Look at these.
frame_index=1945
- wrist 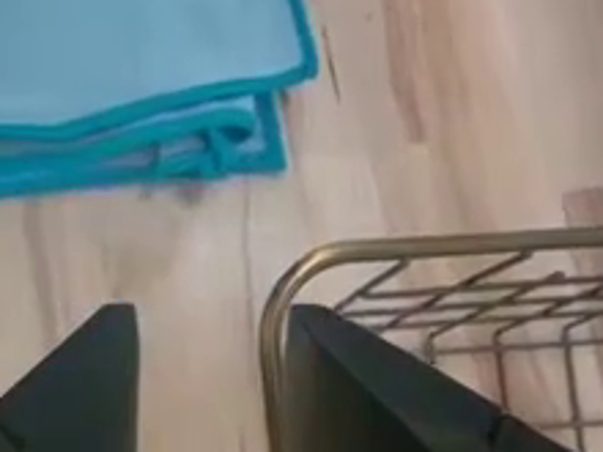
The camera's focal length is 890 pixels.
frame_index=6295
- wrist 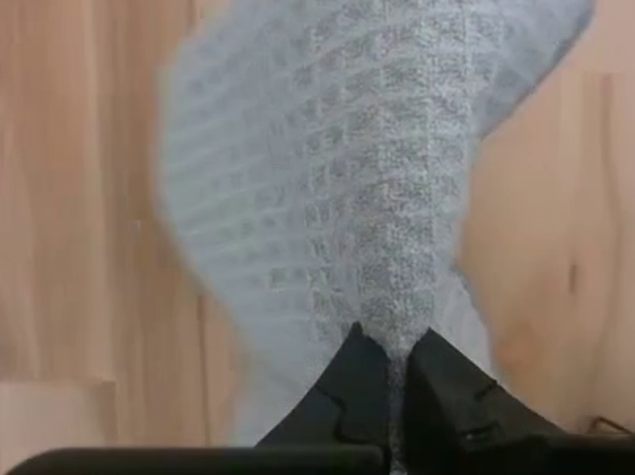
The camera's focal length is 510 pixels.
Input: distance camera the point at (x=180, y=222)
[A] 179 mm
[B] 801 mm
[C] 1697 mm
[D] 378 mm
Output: [A] 179 mm
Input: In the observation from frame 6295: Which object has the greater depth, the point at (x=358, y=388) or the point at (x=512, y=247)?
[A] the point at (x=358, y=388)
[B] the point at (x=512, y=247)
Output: [B] the point at (x=512, y=247)
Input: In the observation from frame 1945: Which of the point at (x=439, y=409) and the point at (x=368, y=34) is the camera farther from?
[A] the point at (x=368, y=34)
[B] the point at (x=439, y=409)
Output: [A] the point at (x=368, y=34)
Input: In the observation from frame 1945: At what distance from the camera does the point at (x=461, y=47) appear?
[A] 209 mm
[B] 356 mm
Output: [B] 356 mm
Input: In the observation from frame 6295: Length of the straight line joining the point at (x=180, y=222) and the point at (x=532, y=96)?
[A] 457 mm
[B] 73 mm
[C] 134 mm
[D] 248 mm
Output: [C] 134 mm
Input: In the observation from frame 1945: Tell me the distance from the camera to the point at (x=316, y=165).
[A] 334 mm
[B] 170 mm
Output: [A] 334 mm
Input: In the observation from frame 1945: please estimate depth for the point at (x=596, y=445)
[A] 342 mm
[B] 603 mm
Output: [A] 342 mm
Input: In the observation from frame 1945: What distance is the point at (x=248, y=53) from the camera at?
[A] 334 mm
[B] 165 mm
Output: [A] 334 mm
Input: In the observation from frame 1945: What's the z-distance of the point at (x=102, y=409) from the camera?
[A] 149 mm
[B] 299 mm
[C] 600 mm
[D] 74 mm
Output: [D] 74 mm
